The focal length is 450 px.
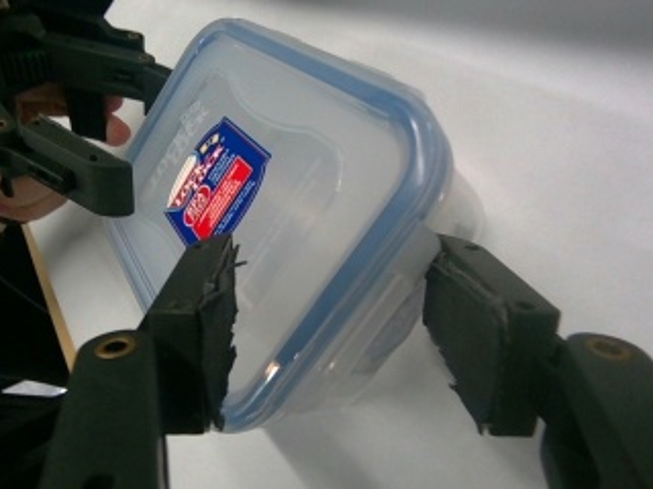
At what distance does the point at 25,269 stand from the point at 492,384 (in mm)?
471

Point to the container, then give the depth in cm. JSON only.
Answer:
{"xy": [300, 192], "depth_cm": 9.1}

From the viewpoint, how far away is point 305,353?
0.080m

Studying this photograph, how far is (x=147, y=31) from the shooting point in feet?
1.055

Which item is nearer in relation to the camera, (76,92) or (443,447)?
(443,447)

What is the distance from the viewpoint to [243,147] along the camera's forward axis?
0.363ft

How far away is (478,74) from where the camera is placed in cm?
15.4

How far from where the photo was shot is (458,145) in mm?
150

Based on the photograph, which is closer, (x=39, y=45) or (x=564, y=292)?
(x=564, y=292)

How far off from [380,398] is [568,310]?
58 mm

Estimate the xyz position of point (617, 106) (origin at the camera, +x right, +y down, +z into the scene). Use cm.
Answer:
(7.9, -3.8, 12.7)

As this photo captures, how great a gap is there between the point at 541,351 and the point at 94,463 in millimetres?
64

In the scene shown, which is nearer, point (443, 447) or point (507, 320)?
point (507, 320)

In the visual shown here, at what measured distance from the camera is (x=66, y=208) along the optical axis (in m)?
0.302

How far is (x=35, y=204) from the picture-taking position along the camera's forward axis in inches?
9.14

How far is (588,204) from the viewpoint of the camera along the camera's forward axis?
0.123 m

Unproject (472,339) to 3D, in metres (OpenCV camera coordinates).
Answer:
(0.025, 0.017, 0.080)

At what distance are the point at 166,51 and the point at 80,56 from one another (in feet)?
0.389
